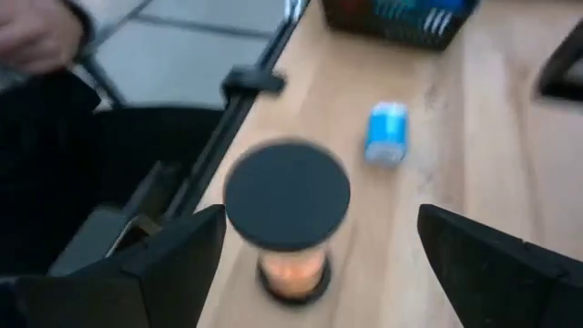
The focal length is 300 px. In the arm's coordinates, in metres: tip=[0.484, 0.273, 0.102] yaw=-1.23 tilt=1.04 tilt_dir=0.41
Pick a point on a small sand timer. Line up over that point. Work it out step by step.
Small sand timer: at (288, 185)
Going straight down, the gripper lands at: (321, 215)
Gap right in the picture ≈ -0.011 m
Gap up in the picture ≈ 0.007 m
Picture right, in the arm's axes = (cos(yaw), sin(yaw)) = (cos(-1.23), sin(-1.23)) = (0.334, -0.942)
Picture up, in the arm's axes = (-sin(yaw), cos(yaw)) = (0.942, 0.334)
Move = gap right · picture right + gap up · picture up = -0.011 · (0.334, -0.942) + 0.007 · (0.942, 0.334) = (0.003, 0.013) m
New position = tip + move = (0.484, 0.273) + (0.003, 0.013) = (0.487, 0.286) m
Distance to move = √(0.003² + 0.013²) = 0.013 m
Lined up to begin with (within 0.02 m)? 0.013 < 0.02, so yes
